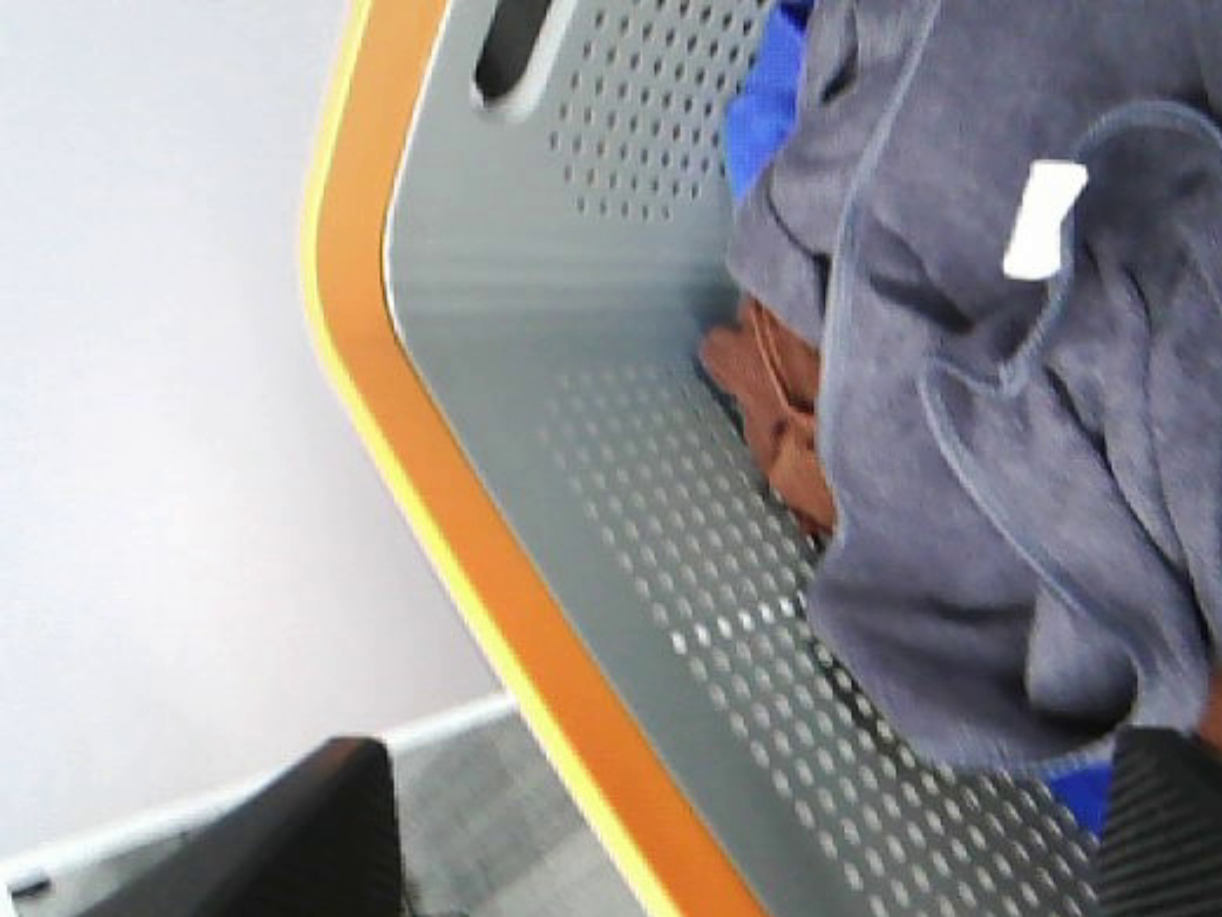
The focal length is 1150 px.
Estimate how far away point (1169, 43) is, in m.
0.301
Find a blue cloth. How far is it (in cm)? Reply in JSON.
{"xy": [763, 111], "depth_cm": 40.6}
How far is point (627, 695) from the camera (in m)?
0.320
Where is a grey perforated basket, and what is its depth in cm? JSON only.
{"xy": [559, 212], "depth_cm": 40.1}
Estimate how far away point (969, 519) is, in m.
0.346
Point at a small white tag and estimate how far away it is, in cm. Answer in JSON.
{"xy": [1056, 181], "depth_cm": 26.3}
